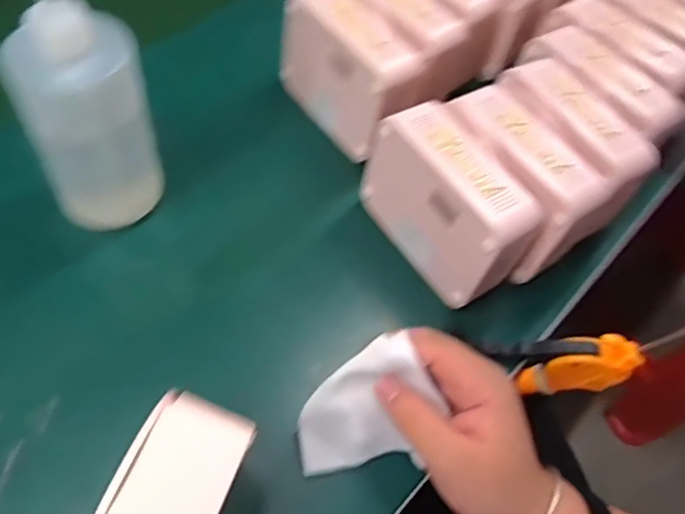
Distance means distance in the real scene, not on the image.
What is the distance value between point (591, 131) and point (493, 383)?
20.1 centimetres

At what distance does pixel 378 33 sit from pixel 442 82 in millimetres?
109

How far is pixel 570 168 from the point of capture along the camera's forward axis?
1.318 feet

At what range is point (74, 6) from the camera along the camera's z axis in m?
0.327

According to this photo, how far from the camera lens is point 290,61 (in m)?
0.519

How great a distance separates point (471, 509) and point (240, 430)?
0.473 feet

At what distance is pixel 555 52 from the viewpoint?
46.7 centimetres

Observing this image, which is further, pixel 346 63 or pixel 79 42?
pixel 346 63

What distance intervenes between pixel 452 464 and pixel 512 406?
49 millimetres

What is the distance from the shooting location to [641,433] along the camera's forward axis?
3.708 ft

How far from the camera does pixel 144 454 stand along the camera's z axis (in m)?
0.265

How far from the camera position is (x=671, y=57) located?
476 mm

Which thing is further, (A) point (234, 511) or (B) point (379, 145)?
(B) point (379, 145)

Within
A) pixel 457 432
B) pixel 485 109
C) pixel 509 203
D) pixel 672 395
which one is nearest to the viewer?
pixel 457 432

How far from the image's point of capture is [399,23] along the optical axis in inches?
18.35

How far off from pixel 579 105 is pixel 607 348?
0.175 meters

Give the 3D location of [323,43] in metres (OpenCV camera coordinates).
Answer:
(-0.015, -0.170, 0.465)

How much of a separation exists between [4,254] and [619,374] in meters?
0.453

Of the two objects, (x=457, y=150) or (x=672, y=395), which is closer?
(x=457, y=150)

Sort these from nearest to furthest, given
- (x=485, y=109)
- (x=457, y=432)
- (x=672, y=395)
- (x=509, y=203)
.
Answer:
(x=457, y=432)
(x=509, y=203)
(x=485, y=109)
(x=672, y=395)

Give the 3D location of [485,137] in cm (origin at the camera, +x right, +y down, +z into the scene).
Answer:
(9.8, -8.2, 40.5)

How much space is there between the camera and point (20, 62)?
0.325 metres

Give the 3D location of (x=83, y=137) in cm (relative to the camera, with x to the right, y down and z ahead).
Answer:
(-17.2, -7.9, 38.0)
